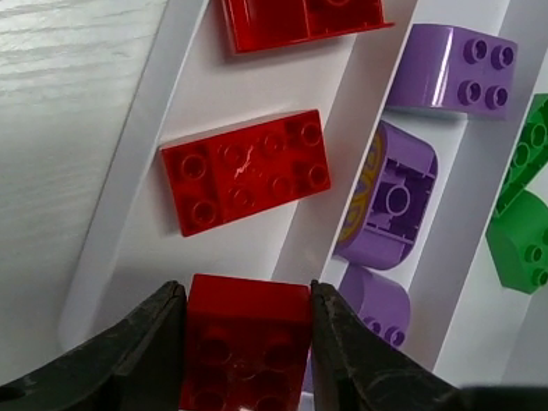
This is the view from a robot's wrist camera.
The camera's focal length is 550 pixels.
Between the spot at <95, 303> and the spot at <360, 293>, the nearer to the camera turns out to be the spot at <95, 303>.
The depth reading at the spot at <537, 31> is 26.2 cm.
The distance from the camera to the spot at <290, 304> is 13.8 cm.
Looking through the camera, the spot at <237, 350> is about 13.6 cm away.
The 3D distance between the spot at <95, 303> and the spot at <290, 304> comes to 6.6 cm.
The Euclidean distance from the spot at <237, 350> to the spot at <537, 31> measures 21.9 cm.
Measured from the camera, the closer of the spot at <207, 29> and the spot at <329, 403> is the spot at <329, 403>.
